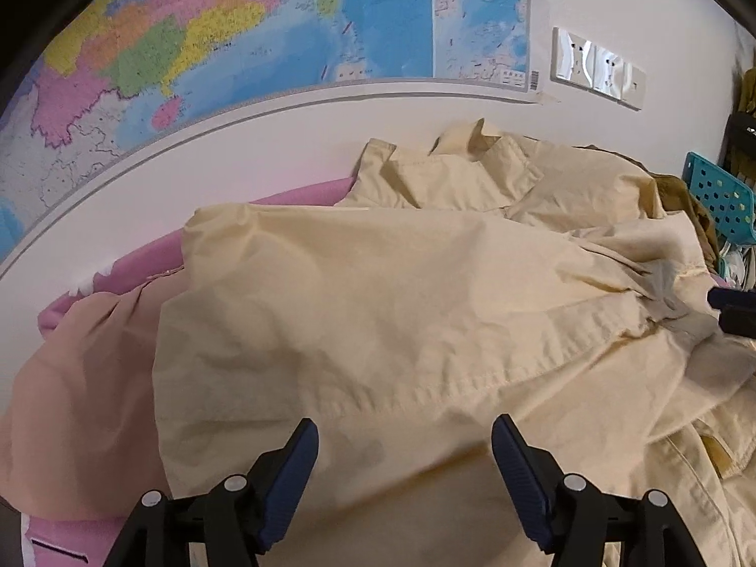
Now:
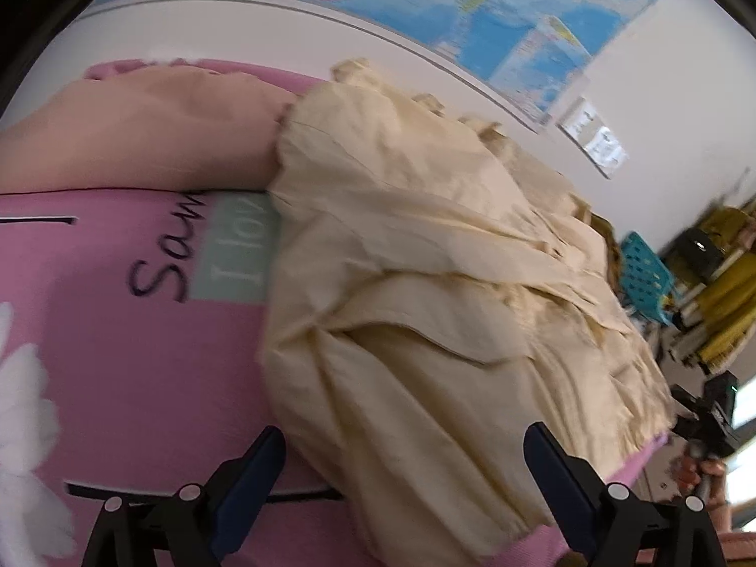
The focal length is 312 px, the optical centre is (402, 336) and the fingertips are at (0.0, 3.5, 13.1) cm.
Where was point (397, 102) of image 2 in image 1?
[291, 231]
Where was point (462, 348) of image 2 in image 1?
out of view
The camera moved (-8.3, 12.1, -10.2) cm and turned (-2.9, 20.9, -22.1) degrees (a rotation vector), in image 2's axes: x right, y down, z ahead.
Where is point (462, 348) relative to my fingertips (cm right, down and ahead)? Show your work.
Same point in image 1: out of view, so can't triangulate
Depth by eye ≈ 13.9 cm
Right of the camera = (x − centre x) × depth ÷ focal length = (462 − 402) × 13.9 ÷ 312 = 2.7 cm
Down from the camera = (y − centre y) × depth ÷ focal length = (348 − 336) × 13.9 ÷ 312 = 0.5 cm
Offset = (right, down, depth) − fingertips = (2.7, 0.5, 13.9) − (0.0, 3.5, 13.1) = (2.7, -3.0, 0.8) cm
Between the fingers? no
